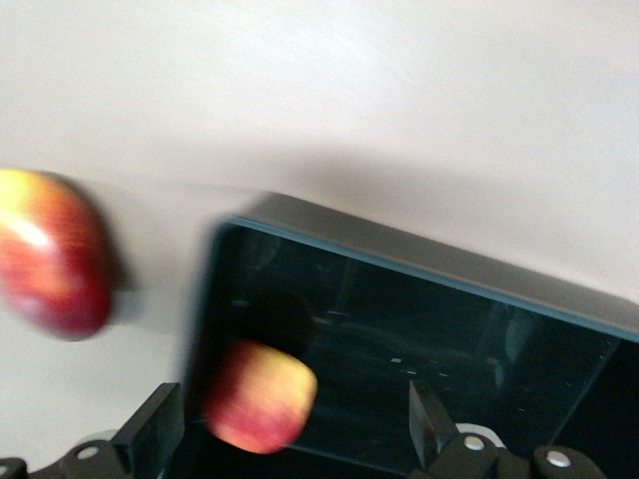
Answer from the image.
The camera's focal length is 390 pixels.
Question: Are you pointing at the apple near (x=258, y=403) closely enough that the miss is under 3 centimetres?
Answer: No

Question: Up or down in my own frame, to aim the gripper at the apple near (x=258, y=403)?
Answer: You'd move down.

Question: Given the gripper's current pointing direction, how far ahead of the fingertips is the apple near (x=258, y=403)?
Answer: Around 95 millimetres to go.

